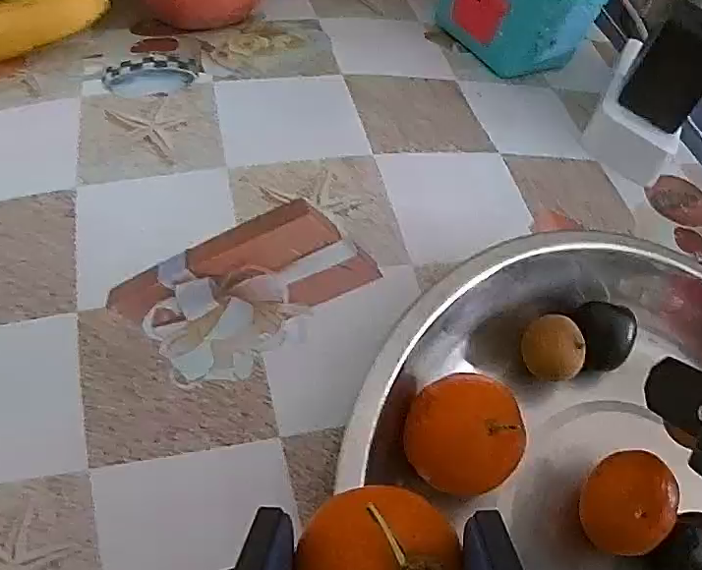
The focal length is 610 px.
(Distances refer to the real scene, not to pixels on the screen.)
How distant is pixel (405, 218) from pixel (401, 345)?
85 millimeters
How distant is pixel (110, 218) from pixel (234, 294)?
64 millimeters
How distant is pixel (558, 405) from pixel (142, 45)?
276 millimeters
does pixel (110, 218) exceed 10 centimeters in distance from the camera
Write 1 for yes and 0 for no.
1
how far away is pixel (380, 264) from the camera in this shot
242 millimeters
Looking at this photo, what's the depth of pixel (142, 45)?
300 millimeters
